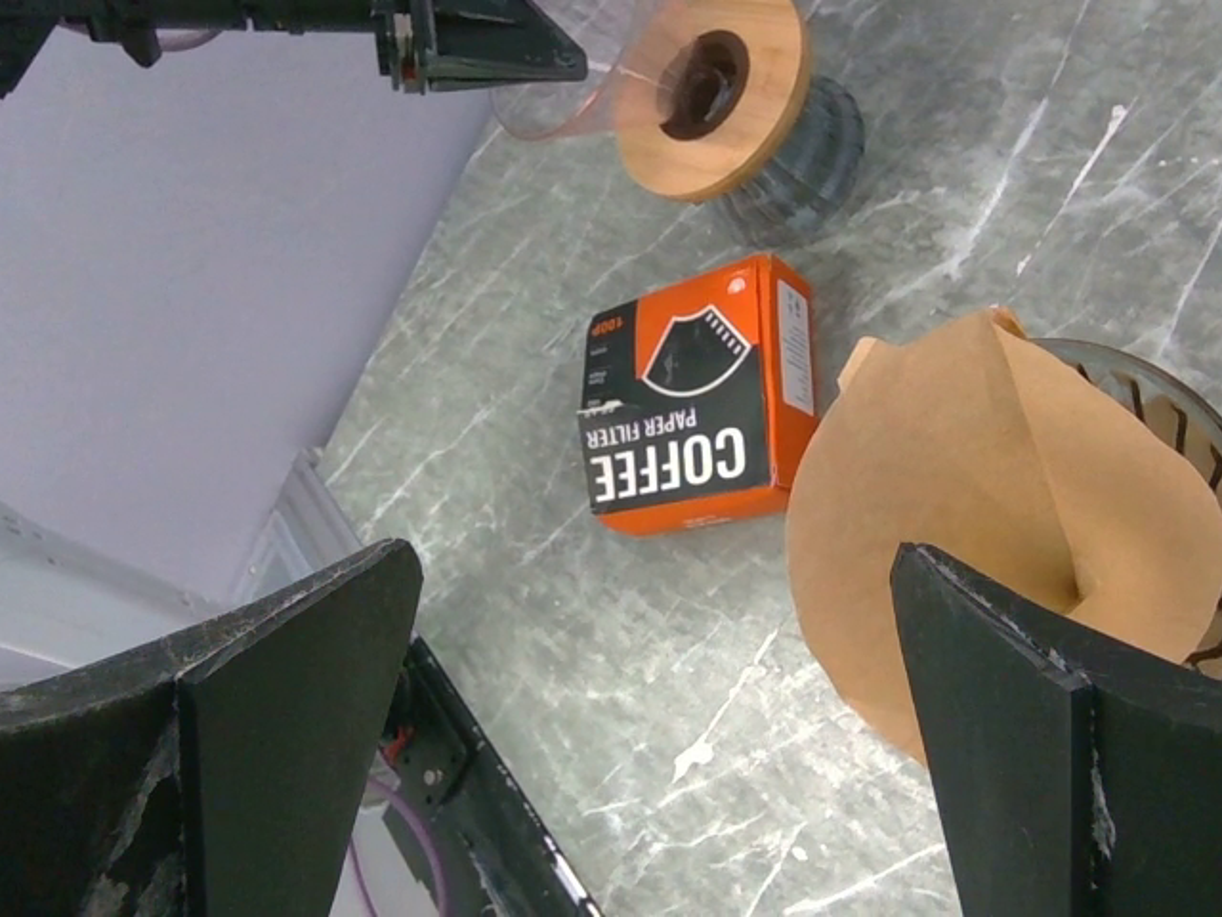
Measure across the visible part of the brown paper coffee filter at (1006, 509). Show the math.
Real span ≈ 9.7 cm
Edges: (793, 588), (1169, 449)
Span in pixels = √((1169 - 793)² + (588 - 449)²) = 401 px
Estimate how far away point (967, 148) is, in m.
0.456
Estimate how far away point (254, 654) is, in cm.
9.4
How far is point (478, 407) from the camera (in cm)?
67.8
